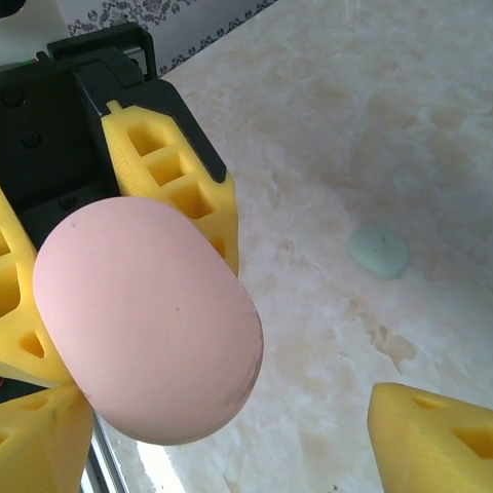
Carrying the case at [147, 329] to the green earbud means a horizontal move to the right in the frame.
toward the green earbud, the camera-relative depth direction for the case at [147, 329]: farther
The green earbud is the target; the vertical direction the case at [147, 329] needs to travel in the image is up.
